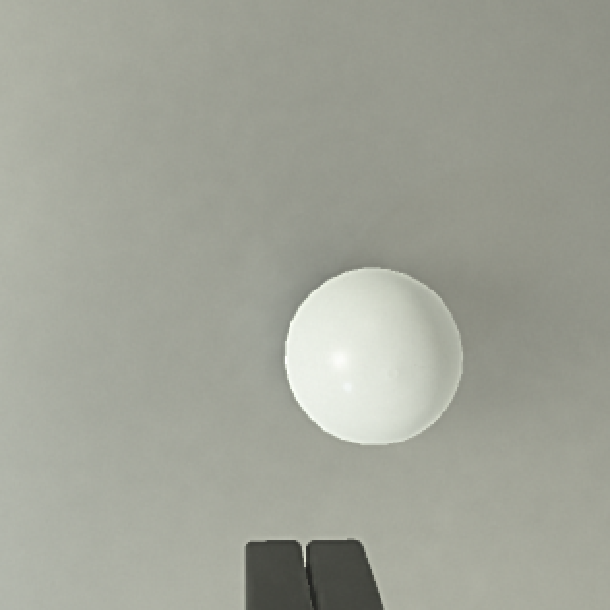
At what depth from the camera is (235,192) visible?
251 millimetres

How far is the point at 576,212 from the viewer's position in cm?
26.4

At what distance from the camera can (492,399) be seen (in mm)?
268

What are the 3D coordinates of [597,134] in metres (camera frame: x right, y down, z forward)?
(0.078, -0.045, 0.262)

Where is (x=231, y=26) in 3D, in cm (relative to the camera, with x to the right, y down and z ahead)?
(-1.9, -7.1, 24.6)

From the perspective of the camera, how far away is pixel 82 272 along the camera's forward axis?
9.76 inches

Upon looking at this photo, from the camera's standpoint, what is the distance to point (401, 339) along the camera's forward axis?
21.9 cm

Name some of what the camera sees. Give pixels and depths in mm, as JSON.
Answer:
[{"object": "ball", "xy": [374, 357], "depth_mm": 218}]

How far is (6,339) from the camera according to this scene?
0.811 ft

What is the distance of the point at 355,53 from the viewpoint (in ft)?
0.823

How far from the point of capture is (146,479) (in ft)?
0.843
